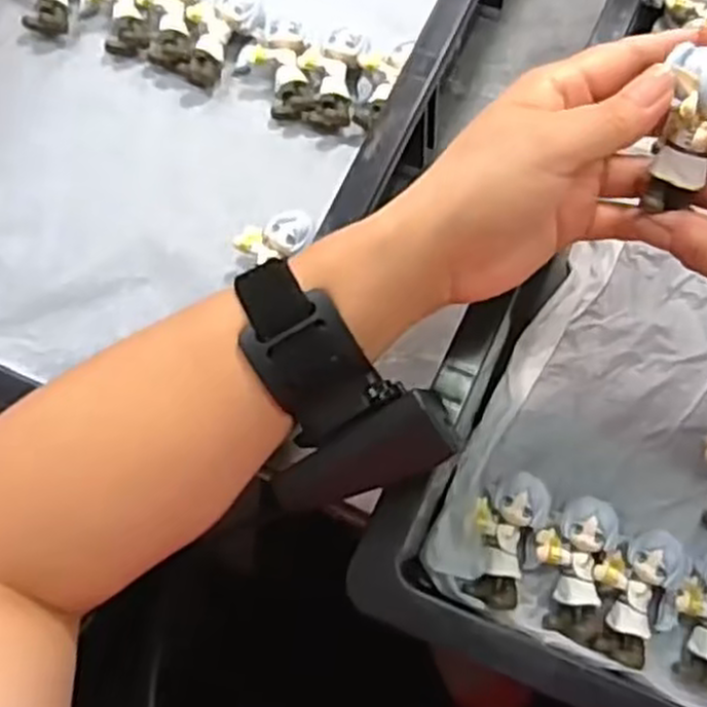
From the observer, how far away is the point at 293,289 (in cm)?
27.7

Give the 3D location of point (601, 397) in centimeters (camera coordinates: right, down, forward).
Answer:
(12.9, 2.2, 39.9)

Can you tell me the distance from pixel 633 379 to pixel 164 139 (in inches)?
11.24

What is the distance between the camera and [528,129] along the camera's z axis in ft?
0.86

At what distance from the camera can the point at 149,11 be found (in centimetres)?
46.9

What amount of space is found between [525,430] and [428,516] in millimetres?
65

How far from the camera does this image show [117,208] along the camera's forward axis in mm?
448

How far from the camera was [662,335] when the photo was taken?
0.41m

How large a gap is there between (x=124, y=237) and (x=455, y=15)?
206 mm

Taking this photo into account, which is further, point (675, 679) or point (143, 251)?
point (143, 251)

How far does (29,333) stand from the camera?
1.426 ft

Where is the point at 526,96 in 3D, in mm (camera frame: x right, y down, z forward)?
(62, -90, 275)

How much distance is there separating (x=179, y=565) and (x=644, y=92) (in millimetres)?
382

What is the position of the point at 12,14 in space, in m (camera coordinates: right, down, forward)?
(-0.192, -0.196, 0.493)

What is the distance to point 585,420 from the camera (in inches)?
15.59

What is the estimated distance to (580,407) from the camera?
398 mm

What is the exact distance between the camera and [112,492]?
27.3 centimetres

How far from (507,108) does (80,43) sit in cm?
31.7

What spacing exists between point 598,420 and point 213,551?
25.4cm
